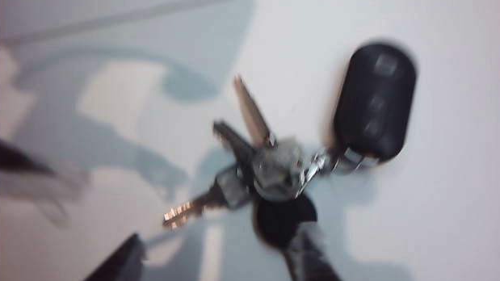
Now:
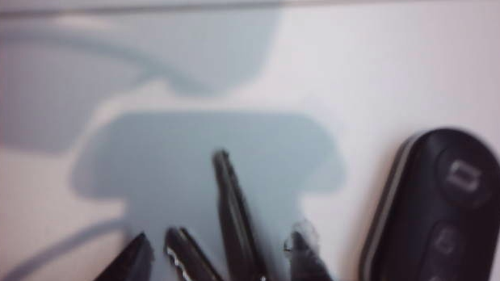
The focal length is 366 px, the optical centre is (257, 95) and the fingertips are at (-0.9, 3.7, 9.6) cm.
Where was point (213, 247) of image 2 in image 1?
[239, 127]
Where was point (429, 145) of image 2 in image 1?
[361, 54]
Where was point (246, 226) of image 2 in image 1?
[258, 113]
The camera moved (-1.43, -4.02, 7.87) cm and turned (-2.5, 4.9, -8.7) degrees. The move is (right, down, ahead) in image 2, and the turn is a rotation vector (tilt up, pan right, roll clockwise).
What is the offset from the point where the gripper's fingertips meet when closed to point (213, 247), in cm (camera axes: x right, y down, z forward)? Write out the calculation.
Same point in image 1: (239, 127)
Lens distortion: small
Corrected for the turn = (239, 127) rotated by (2.5, -4.9, 8.7) degrees = (204, 106)
Disparity in y = 106 - 247 = -141 px
Pixels from centre = 106 - 95 = 11 px
Depth = (focal length · move down - pixels from centre · move ahead) / disparity = (366 · (-4.02) - 11 · 7.87) / (-141) = (-1471.32 - 86.57) / (-141) = -1557.89 / (-141) = 11.0 cm
Right of the camera = (x - centre x) · depth / focal length = (213 - 257) · 11.0 / 366 = -1.3 cm
Down from the camera = (y - centre y) · depth / focal length = (247 - 95) · 11.0 / 366 = 4.6 cm
Offset = (right, down, depth) - fingertips = (-1.3, 4.6, 11.0) - (-0.9, 3.7, 9.6) = (-0.4, 0.9, 1.4) cm
Between the fingers? maybe
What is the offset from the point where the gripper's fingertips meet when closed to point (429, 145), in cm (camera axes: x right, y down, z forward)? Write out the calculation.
Same point in image 1: (361, 54)
Lens distortion: small
Corrected for the turn = (361, 54) rotated by (2.5, -4.9, 8.7) degrees = (335, 52)
Disparity in x = 335 - 429 = -94 px
Pixels from centre = 335 - 257 = 78 px
Depth = (focal length · move right - pixels from centre · move ahead) / disparity = (366 · (-1.43) - 78 · 7.87) / (-94) = (-523.38 - 613.86) / (-94) = -1137.24 / (-94) = 12.1 cm
Right of the camera = (x - centre x) · depth / focal length = (429 - 257) · 12.1 / 366 = 5.7 cm
Down from the camera = (y - centre y) · depth / focal length = (145 - 95) · 12.1 / 366 = 1.7 cm
Offset = (right, down, depth) - fingertips = (5.7, 1.7, 12.1) - (-0.9, 3.7, 9.6) = (6.6, -2.0, 2.5) cm
Between the fingers? no
